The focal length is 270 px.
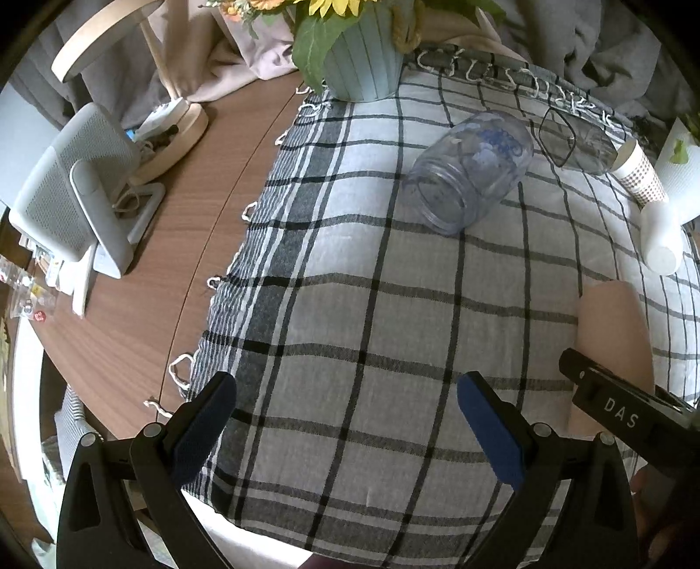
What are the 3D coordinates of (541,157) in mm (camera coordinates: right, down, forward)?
(225, -161, 218)

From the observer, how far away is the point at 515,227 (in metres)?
0.193

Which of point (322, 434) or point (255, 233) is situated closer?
point (322, 434)

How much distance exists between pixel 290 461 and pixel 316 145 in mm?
290

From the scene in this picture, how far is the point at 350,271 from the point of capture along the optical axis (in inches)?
7.88

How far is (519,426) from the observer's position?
0.212ft

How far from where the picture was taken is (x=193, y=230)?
0.818 ft

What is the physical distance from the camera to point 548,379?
151mm

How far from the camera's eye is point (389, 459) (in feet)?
0.500

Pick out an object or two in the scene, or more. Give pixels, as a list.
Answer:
- white fan (74, 197)
- clear blue printed jar (470, 171)
- sunflower vase (362, 57)

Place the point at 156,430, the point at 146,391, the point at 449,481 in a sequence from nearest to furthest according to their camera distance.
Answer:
the point at 156,430, the point at 449,481, the point at 146,391

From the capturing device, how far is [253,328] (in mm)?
195

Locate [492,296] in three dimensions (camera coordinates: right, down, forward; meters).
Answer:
(0.108, 0.000, 0.178)

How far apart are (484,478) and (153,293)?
0.339 metres

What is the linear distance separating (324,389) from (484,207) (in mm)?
169

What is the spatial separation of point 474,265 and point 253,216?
198 millimetres

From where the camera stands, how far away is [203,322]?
0.210 meters

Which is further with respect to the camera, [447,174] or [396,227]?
[396,227]
